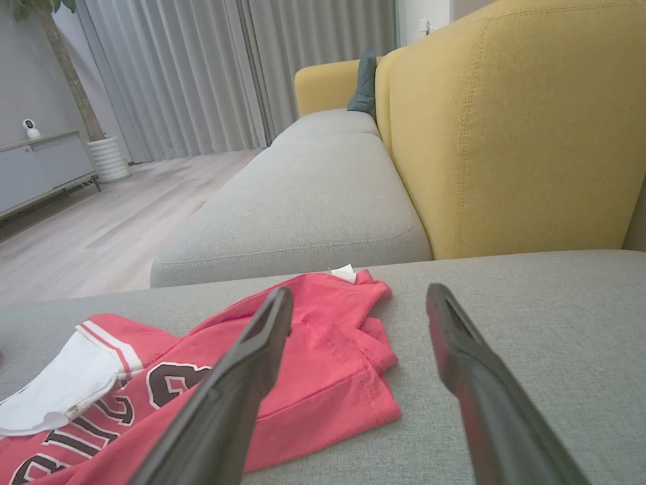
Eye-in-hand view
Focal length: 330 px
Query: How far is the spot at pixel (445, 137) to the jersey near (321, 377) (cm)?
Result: The jersey near (321, 377) lies at a distance from the spot at pixel (445, 137) of about 41.9 cm.
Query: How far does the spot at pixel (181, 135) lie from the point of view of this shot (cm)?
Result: From the lens, the spot at pixel (181, 135) is about 382.1 cm away.
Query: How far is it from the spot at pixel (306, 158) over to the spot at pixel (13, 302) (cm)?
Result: The spot at pixel (306, 158) and the spot at pixel (13, 302) sit about 130.1 cm from each other.
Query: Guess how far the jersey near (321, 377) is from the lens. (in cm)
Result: The z-distance from the camera to the jersey near (321, 377) is 24.1 cm.
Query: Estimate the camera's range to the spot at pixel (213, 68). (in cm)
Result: The spot at pixel (213, 68) is at a depth of 350.0 cm.
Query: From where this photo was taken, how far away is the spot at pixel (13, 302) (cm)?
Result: The depth of the spot at pixel (13, 302) is 137.0 cm.
